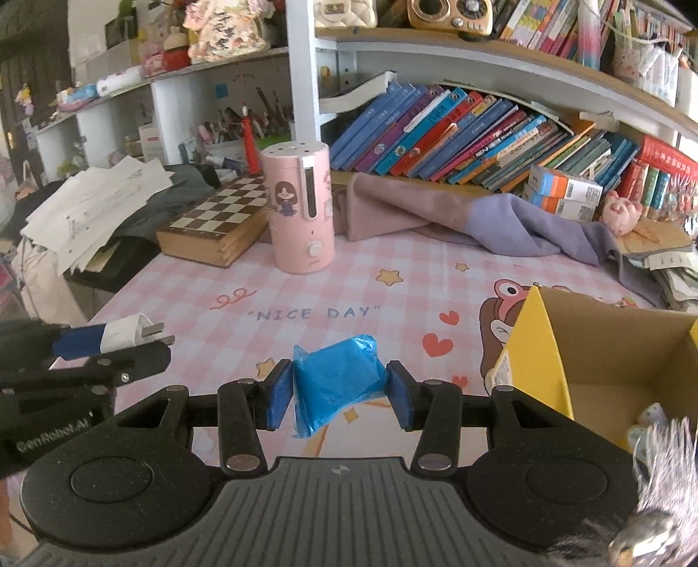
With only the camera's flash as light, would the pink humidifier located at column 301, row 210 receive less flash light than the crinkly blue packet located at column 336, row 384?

yes

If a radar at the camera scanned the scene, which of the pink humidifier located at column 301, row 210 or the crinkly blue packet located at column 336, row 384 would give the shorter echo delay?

the crinkly blue packet

